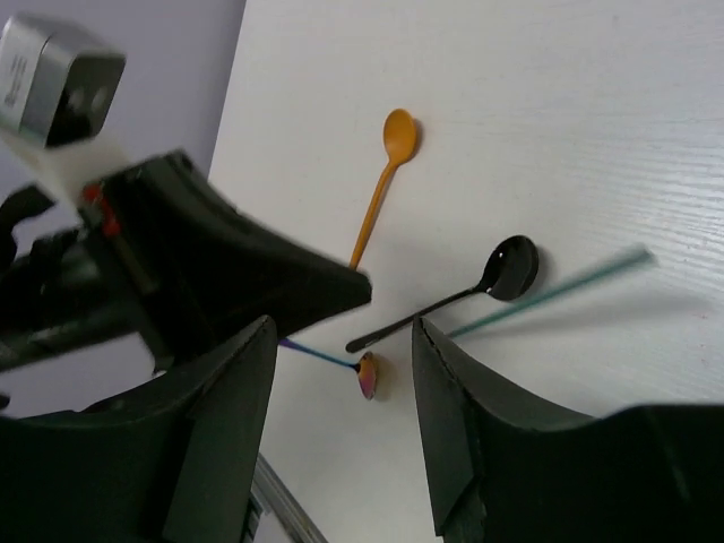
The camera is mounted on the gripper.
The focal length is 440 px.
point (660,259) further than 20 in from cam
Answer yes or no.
No.
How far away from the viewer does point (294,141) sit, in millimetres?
Somewhere near 537 mm.
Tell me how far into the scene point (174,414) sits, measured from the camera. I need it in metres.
0.071 m.
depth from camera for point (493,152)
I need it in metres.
I'd estimate 0.321 m.
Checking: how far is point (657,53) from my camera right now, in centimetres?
It's 24.6 cm away.
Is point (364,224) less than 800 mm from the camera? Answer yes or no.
Yes.
